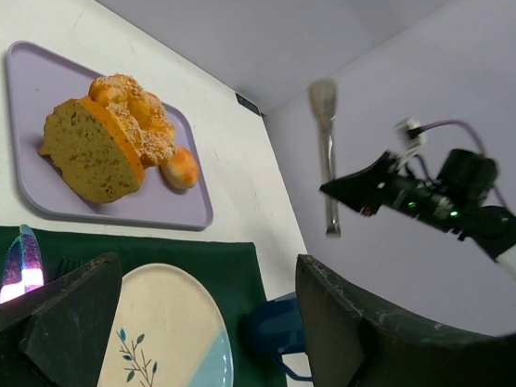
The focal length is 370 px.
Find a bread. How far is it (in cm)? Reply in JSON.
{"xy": [84, 143], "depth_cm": 37.7}
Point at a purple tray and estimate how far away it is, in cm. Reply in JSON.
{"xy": [44, 79], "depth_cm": 43.9}
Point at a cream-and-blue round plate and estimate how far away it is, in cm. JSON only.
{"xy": [165, 380], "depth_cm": 39.7}
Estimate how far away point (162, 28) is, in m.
0.678
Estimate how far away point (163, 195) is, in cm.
53.3
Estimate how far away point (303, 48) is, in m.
0.827
